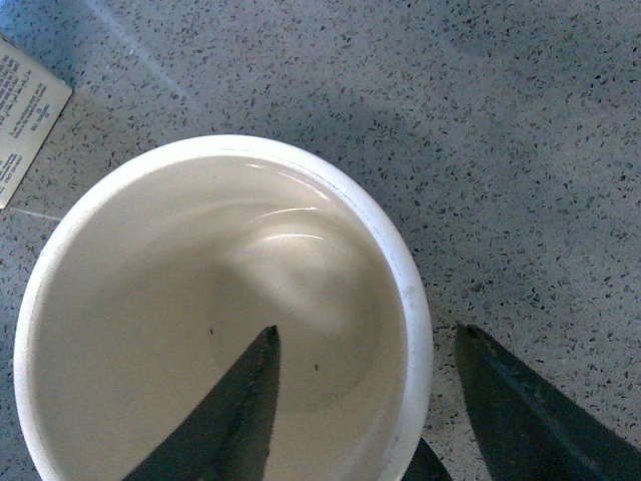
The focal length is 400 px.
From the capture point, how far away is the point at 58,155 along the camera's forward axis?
0.689 ft

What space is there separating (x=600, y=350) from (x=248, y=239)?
0.487 feet

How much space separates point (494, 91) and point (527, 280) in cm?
8.6

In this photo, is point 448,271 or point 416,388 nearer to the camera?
point 416,388

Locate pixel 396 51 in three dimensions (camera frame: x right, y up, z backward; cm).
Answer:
(3.6, 9.3, -19.1)

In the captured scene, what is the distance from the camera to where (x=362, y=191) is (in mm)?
89

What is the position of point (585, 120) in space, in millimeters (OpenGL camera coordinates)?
(115, 54, -172)

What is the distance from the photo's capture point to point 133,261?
118mm

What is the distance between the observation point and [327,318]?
165 mm

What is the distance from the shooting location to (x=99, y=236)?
104 mm

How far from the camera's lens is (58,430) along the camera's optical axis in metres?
0.094

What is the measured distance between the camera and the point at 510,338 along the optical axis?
6.44 inches

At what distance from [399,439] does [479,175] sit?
129 mm

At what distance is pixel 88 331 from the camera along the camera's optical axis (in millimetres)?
109

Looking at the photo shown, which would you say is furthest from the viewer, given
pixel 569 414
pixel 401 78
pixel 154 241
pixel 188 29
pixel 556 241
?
pixel 188 29

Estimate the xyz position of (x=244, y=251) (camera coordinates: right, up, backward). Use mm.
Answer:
(-32, -2, -167)

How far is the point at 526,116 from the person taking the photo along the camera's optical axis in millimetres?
176

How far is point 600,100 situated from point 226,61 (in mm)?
176

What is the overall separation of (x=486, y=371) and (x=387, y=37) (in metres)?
0.167

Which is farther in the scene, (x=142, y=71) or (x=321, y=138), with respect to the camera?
(x=142, y=71)

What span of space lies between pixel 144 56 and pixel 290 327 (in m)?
0.165

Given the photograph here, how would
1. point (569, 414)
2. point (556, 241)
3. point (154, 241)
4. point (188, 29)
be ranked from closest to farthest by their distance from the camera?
point (569, 414)
point (154, 241)
point (556, 241)
point (188, 29)

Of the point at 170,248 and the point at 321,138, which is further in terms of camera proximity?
the point at 321,138
